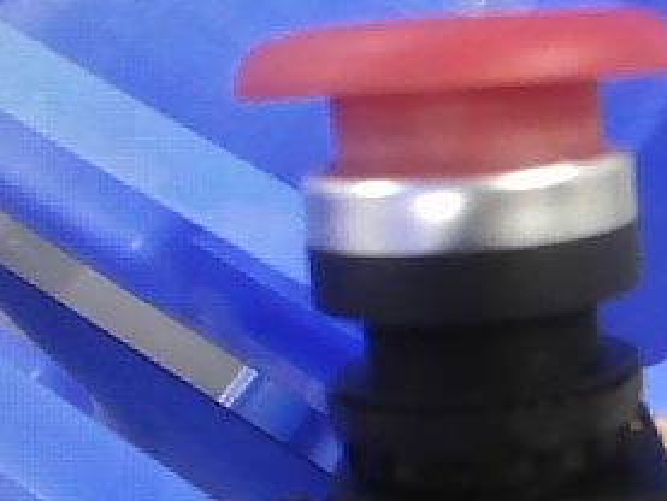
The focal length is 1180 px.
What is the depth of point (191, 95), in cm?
39.8
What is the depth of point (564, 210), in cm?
9.9
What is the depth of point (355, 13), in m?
0.42
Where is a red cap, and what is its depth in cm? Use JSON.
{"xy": [439, 95], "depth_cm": 9.9}
